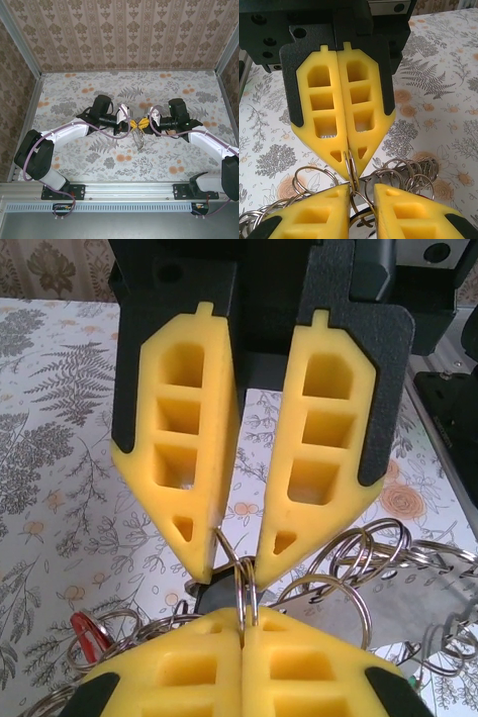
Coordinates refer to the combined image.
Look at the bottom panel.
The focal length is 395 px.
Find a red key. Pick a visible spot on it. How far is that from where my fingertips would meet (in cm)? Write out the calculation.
Where the fingertips would meet: at (241, 626), depth ≈ 9.4 cm
Red key: at (87, 631), depth ≈ 24.9 cm
Forward = object depth - fingertip depth = 24.9 - 9.4 = 15.5 cm
Right of the fingertips ≈ -9.5 cm
Down from the fingertips ≈ 6.1 cm
Total distance = √(forward² + right² + down²) = √(15.5² + (-9.5)² + 6.1²) = 19.2 cm
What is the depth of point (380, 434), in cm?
8.7
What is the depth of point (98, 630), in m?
0.239
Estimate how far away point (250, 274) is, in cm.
10.1
